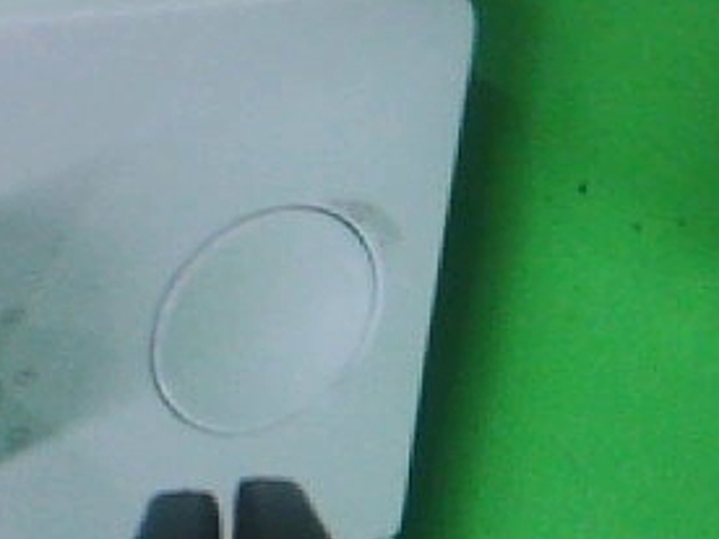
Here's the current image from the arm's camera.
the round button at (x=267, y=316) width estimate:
34 mm
